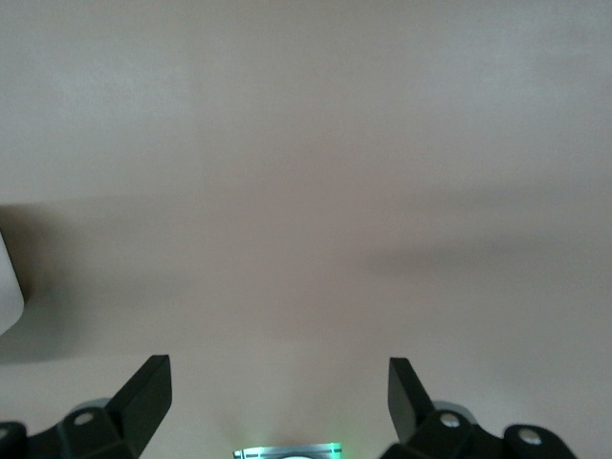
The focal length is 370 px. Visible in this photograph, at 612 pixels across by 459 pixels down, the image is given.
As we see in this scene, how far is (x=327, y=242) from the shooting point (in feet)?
1.83

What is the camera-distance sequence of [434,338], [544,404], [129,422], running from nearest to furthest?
[129,422] < [434,338] < [544,404]

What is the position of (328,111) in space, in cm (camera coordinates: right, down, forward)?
(2.7, -16.4, 50.6)

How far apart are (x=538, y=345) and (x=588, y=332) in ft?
0.27

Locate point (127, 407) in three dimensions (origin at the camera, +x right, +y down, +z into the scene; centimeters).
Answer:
(-5.6, 5.5, 11.4)

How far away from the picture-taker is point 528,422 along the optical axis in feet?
2.14

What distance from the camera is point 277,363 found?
0.61m

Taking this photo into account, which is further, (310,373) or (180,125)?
(310,373)

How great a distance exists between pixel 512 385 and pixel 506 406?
4.4cm

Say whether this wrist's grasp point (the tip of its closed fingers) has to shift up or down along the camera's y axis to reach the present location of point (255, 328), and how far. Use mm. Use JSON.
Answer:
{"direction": "down", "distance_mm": 97}

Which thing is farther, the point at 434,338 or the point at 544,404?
the point at 544,404

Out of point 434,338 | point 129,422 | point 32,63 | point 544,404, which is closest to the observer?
point 129,422

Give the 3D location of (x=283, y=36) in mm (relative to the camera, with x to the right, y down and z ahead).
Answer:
(-33, -253, 480)

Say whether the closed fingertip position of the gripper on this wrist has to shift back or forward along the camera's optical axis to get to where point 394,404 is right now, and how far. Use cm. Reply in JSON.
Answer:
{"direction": "back", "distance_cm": 2.7}

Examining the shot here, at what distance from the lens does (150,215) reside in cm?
54.1

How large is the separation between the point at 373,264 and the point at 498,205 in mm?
204

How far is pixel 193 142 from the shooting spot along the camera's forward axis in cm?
51.4

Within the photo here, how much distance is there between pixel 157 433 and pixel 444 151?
26.42 inches

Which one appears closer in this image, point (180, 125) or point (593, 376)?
point (180, 125)

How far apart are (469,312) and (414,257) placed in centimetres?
13.5

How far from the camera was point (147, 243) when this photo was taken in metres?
0.55

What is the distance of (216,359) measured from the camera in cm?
60.8

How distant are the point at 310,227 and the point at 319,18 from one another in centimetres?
27.9

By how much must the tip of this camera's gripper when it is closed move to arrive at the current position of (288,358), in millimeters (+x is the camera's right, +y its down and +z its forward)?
(-22, 150, 446)

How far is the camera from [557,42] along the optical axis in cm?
48.7

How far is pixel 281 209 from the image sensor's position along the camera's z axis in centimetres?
54.2

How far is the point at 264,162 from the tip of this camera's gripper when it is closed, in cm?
39.5
